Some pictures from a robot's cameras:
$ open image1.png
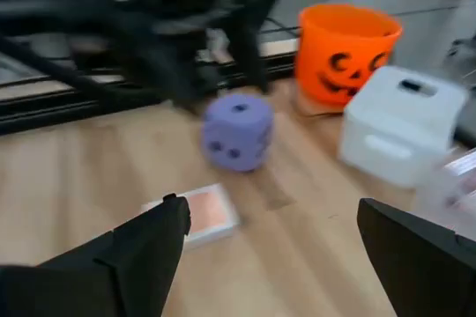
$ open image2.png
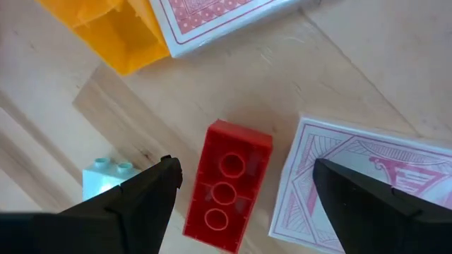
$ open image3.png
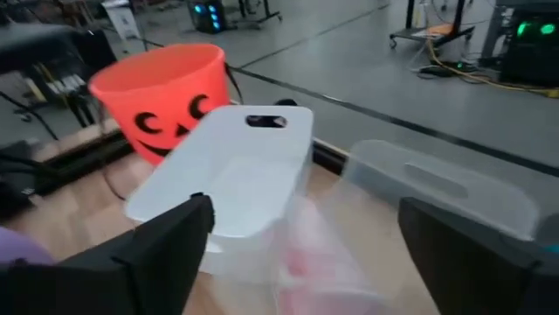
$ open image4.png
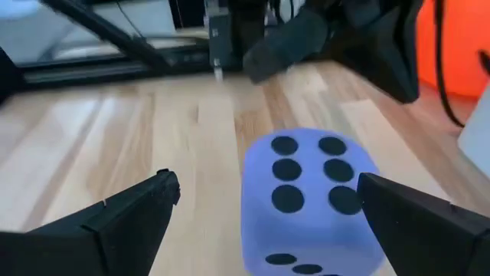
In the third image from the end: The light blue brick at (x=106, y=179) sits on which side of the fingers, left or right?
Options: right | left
left
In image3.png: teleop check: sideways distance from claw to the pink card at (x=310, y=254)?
Right: 1.9 cm
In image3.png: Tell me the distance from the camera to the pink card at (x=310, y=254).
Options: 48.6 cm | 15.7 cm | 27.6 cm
27.6 cm
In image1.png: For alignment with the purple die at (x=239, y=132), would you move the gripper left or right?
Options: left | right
left
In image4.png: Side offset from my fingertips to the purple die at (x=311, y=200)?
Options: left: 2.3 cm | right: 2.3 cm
right: 2.3 cm
